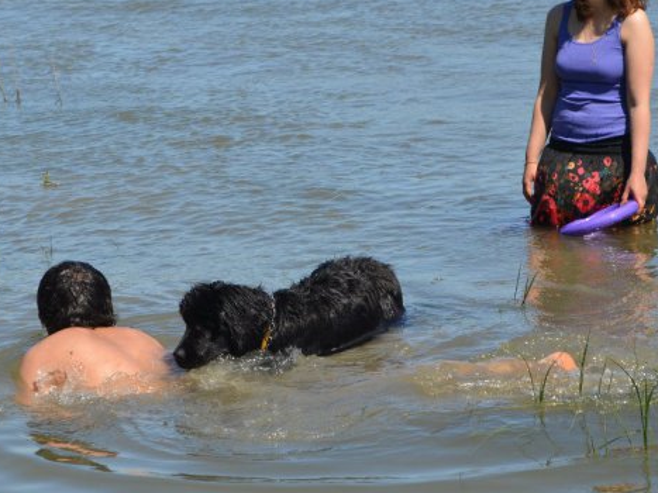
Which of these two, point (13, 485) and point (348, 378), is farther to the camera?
point (348, 378)

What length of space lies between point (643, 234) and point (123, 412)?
4770mm

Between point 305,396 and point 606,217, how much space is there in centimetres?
386

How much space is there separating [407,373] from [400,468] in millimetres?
2007

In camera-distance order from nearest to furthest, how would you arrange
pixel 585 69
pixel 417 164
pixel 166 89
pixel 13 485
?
pixel 13 485 → pixel 585 69 → pixel 417 164 → pixel 166 89

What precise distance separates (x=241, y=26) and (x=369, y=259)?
1354 centimetres

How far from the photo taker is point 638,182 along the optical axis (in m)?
14.6

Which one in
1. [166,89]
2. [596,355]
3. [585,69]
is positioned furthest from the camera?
[166,89]

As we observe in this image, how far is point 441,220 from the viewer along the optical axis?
16.2 m

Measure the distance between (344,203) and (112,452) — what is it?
21.6 ft

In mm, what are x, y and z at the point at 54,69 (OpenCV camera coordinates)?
(-2304, -1483, 24028)

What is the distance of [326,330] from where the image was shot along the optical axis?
12.3m

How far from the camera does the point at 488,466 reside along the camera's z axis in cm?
953

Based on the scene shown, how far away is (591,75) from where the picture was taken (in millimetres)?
14589

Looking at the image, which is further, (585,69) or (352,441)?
(585,69)

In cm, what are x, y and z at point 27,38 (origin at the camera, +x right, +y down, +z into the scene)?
(-278, -191, 2638)

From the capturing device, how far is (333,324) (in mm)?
12368

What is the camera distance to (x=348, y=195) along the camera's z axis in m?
17.1

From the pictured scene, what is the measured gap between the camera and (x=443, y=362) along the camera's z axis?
11.9m

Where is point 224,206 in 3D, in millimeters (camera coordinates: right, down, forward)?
(-617, -238, 16939)

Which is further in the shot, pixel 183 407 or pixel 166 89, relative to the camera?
pixel 166 89

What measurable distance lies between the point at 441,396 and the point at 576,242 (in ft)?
13.7

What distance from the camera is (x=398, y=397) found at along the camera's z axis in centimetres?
1113
